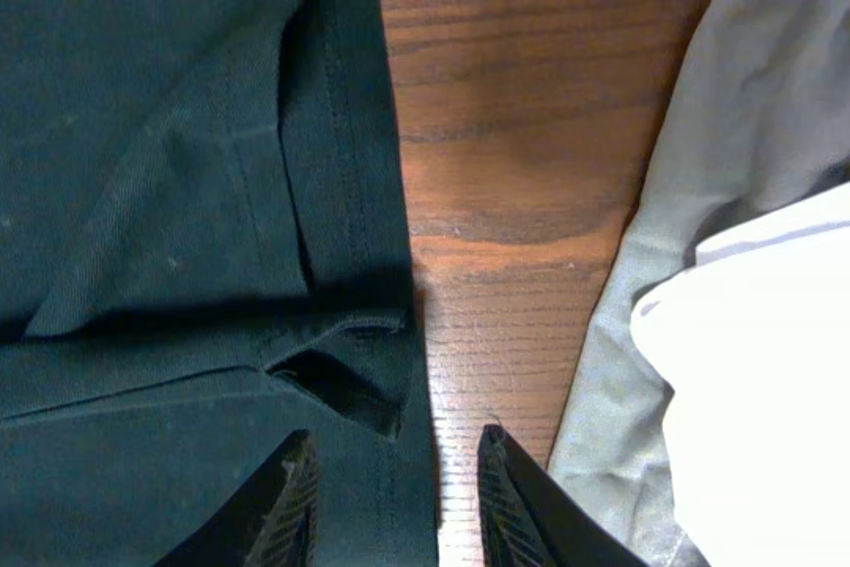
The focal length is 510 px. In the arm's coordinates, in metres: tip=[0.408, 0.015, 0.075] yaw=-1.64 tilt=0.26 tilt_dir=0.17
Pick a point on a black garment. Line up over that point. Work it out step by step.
Black garment: pixel (155, 265)
Where the gripper would land: (409, 342)
Gap right in the picture ≈ -0.091 m
Gap up in the picture ≈ 0.025 m
Picture right, in the arm's axes = (cos(yaw), sin(yaw)) = (cos(-1.64), sin(-1.64)) = (-0.069, -0.998)
Picture up, in the arm's axes = (-sin(yaw), cos(yaw)) = (0.998, -0.069)
Move = gap right * picture right + gap up * picture up = -0.091 * (-0.069, -0.998) + 0.025 * (0.998, -0.069) = (0.031, 0.089) m
Target = tip + move = (0.408, 0.015) + (0.031, 0.089) = (0.439, 0.104) m
Distance to move = sqrt(0.031^2 + 0.089^2) = 0.094 m
Lined up already (within 0.02 m)? 0.094 >= 0.02, so no
